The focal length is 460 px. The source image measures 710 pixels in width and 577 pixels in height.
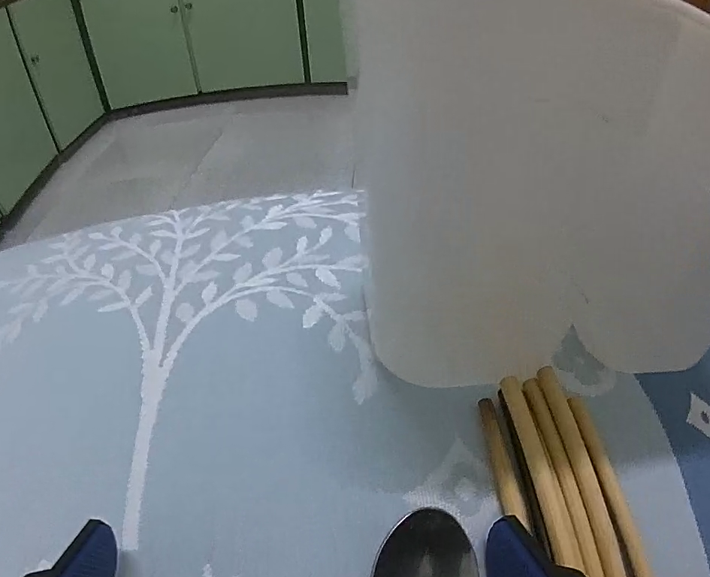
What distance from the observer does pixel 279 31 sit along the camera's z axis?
161.2 centimetres

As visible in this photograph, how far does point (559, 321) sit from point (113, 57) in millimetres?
2139

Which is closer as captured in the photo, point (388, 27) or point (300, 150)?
point (388, 27)

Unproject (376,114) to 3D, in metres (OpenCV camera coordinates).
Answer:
(0.005, -0.036, 0.089)

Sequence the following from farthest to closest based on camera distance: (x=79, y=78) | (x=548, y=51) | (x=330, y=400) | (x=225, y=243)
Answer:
(x=79, y=78), (x=225, y=243), (x=330, y=400), (x=548, y=51)

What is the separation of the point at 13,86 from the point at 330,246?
1665mm

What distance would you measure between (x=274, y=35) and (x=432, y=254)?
6.091ft

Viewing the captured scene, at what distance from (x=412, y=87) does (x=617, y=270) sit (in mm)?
83

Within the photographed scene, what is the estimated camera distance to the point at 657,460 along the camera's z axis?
120 mm

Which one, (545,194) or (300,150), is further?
(300,150)

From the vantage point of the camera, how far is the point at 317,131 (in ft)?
4.942

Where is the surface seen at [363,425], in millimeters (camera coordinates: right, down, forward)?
(3, 40, 130)

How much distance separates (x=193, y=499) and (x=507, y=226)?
107 millimetres

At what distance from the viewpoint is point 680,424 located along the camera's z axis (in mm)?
130

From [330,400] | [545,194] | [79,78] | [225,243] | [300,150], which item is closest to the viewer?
[545,194]

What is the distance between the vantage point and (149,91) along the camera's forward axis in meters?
1.775

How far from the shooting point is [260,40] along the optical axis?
1.640 metres

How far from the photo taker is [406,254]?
109 millimetres

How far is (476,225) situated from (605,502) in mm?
86

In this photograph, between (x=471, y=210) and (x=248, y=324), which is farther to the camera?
(x=248, y=324)

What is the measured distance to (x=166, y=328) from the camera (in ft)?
0.521

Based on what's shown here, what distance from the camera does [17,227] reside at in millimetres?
1216

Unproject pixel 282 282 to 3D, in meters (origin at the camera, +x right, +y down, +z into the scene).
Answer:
(-0.027, -0.002, 0.175)
